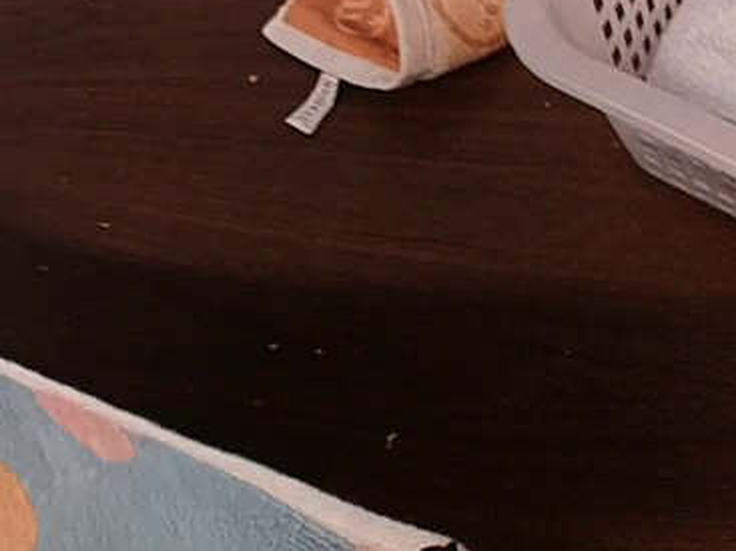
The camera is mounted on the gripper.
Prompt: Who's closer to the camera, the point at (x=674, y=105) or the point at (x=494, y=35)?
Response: The point at (x=674, y=105) is closest.

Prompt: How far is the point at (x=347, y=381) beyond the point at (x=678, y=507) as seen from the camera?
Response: Looks like 2.3 in.

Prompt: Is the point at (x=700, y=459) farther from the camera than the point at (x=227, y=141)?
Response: No

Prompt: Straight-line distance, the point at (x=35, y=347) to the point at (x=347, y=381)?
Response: ~7.2 in

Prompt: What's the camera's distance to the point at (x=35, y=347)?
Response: 13.3 in or so.

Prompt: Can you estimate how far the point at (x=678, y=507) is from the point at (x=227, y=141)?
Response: Best guess: 10.6 in.

